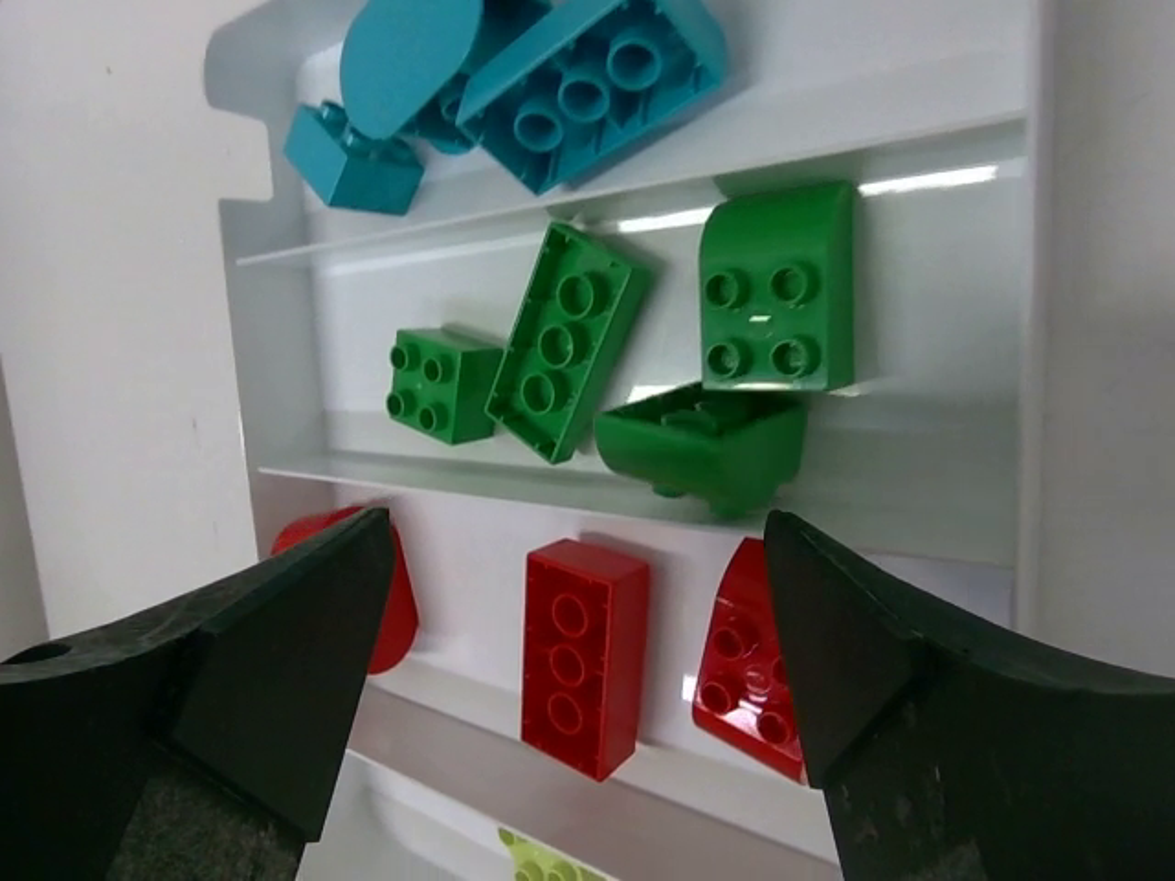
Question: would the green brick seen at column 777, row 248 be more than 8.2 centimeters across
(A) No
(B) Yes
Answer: A

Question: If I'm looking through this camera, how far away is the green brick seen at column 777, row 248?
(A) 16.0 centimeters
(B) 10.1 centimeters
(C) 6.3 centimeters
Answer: A

